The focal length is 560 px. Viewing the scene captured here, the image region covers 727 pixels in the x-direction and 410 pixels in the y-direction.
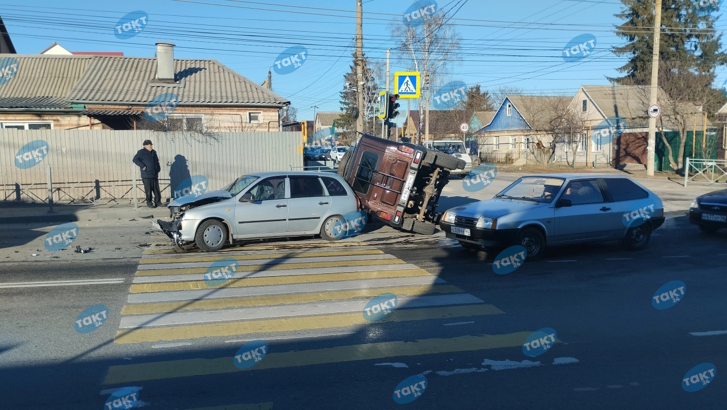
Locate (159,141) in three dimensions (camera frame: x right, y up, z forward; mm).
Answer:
(-6670, 2065, 18312)

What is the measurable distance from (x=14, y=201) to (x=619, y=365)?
17.9 metres

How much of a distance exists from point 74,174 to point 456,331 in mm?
15566

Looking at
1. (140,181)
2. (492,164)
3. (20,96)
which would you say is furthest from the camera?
(492,164)

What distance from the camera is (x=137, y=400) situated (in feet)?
14.4

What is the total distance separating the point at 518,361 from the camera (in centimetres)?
529

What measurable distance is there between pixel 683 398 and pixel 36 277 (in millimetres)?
8611

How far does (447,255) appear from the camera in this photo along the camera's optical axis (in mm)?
10500

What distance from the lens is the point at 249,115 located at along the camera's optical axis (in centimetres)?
2411

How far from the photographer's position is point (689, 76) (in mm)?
30781

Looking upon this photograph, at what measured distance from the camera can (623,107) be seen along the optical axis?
4584 centimetres

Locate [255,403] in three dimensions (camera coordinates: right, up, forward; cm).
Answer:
(-84, -155, 436)

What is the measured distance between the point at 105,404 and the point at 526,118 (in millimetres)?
50056

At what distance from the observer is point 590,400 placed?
14.8 feet

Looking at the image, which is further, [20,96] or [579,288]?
[20,96]

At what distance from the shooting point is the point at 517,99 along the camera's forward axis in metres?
53.0

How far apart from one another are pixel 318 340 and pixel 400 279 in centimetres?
283

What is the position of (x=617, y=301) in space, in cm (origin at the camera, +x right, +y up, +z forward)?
(337, -127, 742)

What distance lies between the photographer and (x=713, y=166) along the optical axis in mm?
23547

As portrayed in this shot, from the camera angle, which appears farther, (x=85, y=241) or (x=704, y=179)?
(x=704, y=179)

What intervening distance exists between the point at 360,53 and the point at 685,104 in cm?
2048

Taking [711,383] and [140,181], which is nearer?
[711,383]

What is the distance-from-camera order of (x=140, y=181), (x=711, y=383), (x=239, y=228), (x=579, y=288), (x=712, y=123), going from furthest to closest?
(x=712, y=123) → (x=140, y=181) → (x=239, y=228) → (x=579, y=288) → (x=711, y=383)
